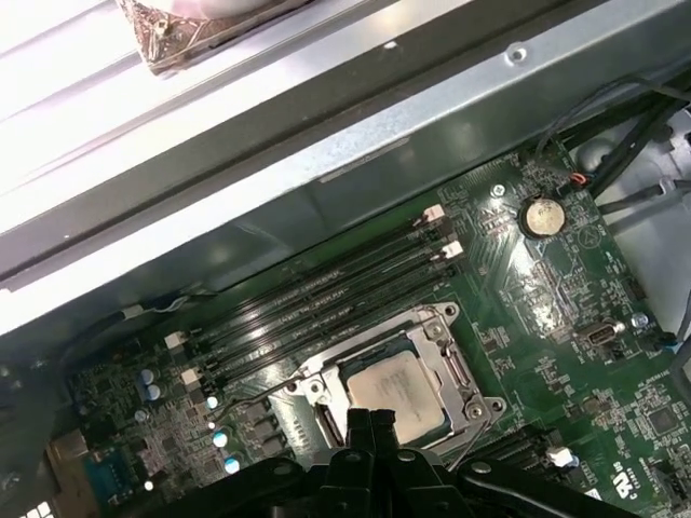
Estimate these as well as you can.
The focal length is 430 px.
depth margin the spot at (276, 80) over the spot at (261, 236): 10 centimetres.
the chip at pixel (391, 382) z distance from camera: 22 centimetres.
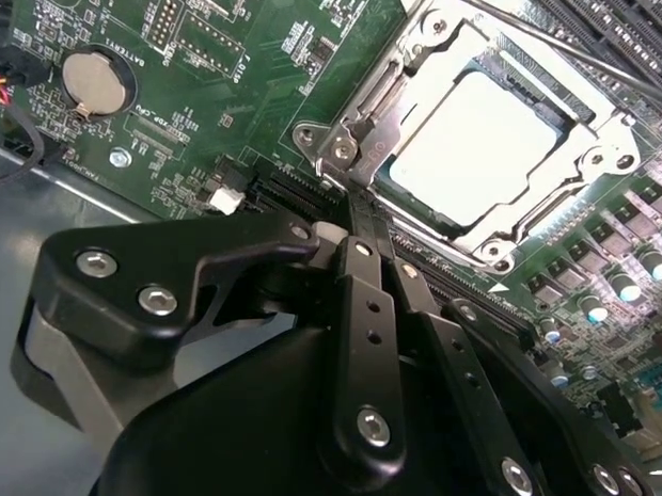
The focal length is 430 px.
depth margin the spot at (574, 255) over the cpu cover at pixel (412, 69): 4 centimetres.
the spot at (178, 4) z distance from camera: 12 centimetres.
